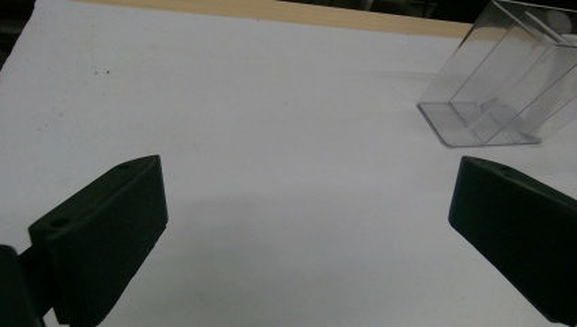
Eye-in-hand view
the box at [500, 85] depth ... 21.3cm.
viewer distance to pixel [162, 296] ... 14.6cm.
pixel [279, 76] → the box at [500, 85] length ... 17.5cm.
